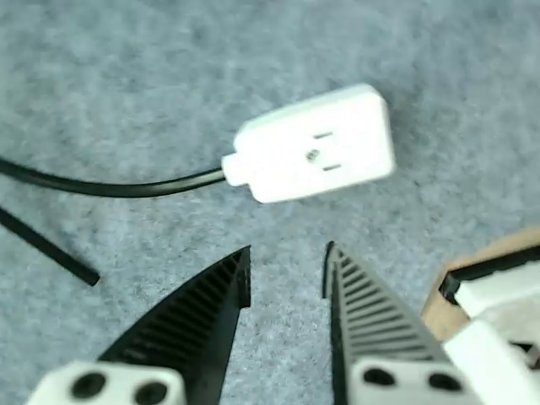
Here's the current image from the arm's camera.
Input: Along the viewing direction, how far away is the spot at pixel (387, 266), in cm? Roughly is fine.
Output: Its depth is about 17 cm.
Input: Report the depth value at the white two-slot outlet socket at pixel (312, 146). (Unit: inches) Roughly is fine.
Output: Its depth is about 5 in.
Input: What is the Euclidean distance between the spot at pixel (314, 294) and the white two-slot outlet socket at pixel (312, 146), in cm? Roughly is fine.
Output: That's roughly 8 cm.
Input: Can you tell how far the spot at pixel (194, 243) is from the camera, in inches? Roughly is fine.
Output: Looks like 6 in.
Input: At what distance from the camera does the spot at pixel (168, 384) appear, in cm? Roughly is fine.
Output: Approximately 7 cm.
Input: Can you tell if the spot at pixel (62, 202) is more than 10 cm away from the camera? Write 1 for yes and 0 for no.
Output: 1
